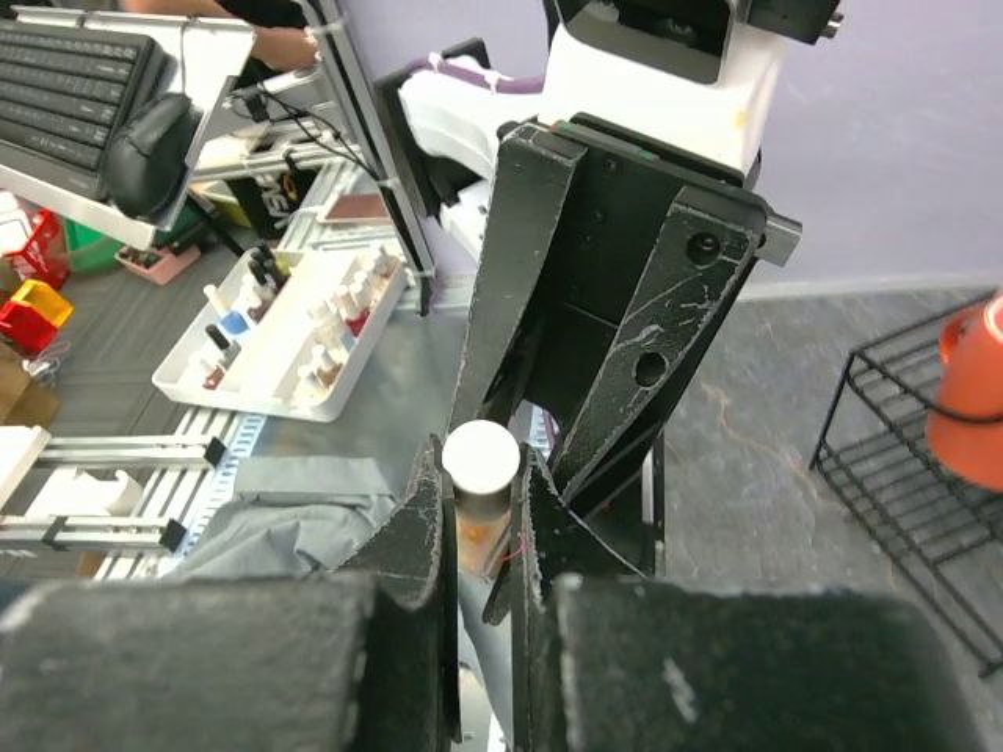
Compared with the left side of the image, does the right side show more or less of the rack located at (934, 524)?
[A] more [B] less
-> A
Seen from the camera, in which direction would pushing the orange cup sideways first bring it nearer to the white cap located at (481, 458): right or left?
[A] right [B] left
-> B
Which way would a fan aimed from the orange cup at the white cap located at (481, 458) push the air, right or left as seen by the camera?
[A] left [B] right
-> A
